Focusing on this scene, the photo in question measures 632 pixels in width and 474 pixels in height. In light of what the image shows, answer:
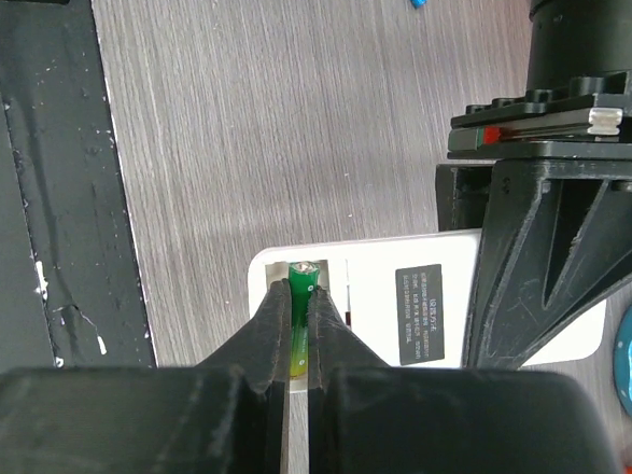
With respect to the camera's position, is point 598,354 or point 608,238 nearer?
point 608,238

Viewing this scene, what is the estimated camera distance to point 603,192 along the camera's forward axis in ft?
0.411

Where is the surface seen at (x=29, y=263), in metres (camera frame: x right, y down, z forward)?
(-0.185, 0.017, 0.266)

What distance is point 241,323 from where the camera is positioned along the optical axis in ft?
1.062

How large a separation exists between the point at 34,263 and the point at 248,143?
167 mm

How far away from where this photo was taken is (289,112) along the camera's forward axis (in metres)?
0.337

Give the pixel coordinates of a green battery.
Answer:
(302, 329)

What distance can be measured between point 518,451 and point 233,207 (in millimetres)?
302

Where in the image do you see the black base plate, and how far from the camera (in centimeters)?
(27, 199), 26.6 centimeters

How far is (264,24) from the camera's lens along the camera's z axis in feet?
1.074

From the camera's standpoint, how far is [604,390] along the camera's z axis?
0.498 meters

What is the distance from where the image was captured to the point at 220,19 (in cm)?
31.4

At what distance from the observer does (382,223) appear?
0.372 m

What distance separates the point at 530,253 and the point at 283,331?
0.291 ft

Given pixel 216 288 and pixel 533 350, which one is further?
pixel 216 288

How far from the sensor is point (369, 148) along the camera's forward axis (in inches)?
14.42

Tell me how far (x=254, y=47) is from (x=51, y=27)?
13.7 centimetres

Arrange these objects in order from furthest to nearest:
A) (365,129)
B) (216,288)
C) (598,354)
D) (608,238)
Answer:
(598,354) → (365,129) → (216,288) → (608,238)

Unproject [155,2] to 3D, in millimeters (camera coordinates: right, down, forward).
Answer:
(-114, -166, 296)
